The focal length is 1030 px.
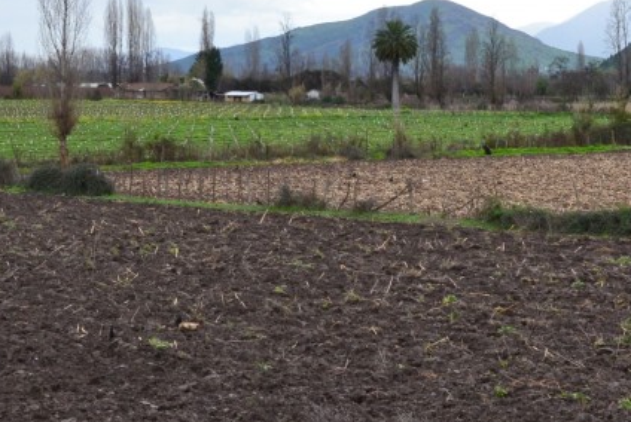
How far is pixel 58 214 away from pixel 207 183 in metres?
6.05

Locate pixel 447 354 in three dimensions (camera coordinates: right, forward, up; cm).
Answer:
(118, 932, -127)

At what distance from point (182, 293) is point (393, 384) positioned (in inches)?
162

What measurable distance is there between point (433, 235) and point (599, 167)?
41.3ft

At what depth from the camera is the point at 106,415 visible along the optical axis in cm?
796

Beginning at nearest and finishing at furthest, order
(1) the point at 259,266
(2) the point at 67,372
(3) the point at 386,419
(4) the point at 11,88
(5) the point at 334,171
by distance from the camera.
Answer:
(3) the point at 386,419 → (2) the point at 67,372 → (1) the point at 259,266 → (5) the point at 334,171 → (4) the point at 11,88

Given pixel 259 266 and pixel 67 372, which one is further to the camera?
pixel 259 266

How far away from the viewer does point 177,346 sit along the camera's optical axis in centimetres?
984

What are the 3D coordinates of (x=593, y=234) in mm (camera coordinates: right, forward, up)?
(4408, 16158, -384)

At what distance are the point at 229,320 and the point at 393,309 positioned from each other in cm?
170

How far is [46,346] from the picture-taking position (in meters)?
9.84

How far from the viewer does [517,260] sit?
44.8 ft

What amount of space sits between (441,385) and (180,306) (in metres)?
3.85

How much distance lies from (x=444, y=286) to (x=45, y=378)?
16.4 ft

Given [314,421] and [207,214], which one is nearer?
[314,421]

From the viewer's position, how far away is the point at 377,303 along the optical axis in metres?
11.4

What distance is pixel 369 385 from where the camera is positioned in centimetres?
848

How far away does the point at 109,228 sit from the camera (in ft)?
55.3

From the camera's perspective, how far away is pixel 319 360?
365 inches

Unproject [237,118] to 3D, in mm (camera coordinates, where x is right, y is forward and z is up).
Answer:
(-3986, 54220, 4854)

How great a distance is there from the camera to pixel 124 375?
9052mm

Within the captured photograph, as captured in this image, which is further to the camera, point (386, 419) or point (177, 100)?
point (177, 100)

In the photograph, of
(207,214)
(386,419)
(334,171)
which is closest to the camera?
(386,419)
